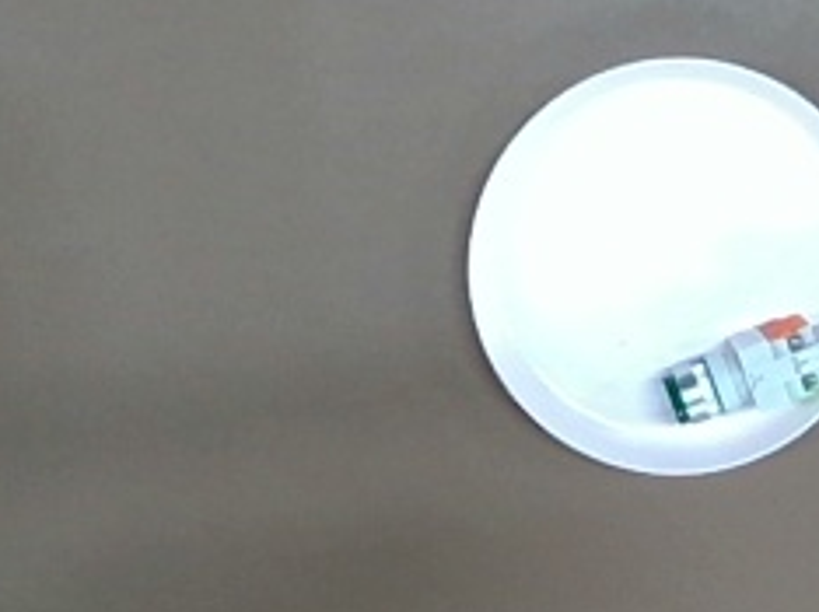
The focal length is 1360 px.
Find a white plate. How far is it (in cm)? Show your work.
Pixel: (677, 208)
Edge pixels: (679, 61), (679, 473)
Size in the image = 473 - 61 = 412 px
True size ~ 18.4 cm
Depth = focal length * true size / size in the image = 1360 * 18.4 / 412 = 60.7 cm
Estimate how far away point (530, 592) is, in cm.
63.6
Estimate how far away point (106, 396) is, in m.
0.63
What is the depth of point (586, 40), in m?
0.61
